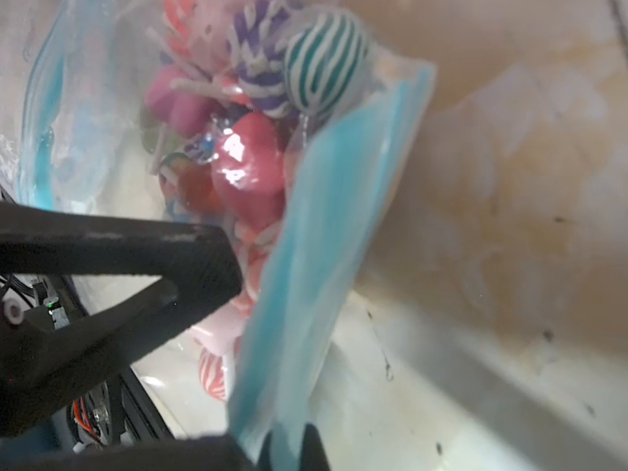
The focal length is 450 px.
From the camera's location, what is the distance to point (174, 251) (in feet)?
0.310

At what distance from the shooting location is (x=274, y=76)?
0.092m

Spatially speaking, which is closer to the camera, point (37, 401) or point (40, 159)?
point (37, 401)

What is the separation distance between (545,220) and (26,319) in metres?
0.128

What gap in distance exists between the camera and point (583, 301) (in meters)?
0.081

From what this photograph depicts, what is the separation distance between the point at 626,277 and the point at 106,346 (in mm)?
108

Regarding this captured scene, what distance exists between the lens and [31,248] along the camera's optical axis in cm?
8.8

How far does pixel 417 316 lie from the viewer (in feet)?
0.363

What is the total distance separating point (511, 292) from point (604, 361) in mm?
18

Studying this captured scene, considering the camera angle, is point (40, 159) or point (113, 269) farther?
point (40, 159)

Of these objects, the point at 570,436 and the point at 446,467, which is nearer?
the point at 570,436

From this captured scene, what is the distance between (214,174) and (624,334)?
0.088 meters

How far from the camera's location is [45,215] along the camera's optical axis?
3.56 inches

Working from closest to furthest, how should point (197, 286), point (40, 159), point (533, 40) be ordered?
1. point (533, 40)
2. point (197, 286)
3. point (40, 159)

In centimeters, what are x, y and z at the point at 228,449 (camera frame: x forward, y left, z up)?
(6.5, 1.2, -2.8)

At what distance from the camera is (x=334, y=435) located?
0.148 meters

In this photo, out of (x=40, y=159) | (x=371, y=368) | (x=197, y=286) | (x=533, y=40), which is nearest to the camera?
(x=533, y=40)

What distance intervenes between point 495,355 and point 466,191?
0.107 ft

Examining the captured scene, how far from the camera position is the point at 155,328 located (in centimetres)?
10.8

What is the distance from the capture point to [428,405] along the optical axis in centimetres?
11.5

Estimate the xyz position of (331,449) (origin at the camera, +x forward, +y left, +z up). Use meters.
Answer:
(0.152, -0.005, -0.063)

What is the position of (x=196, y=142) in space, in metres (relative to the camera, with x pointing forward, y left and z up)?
(0.118, 0.031, 0.023)

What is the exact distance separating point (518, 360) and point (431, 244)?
0.089ft
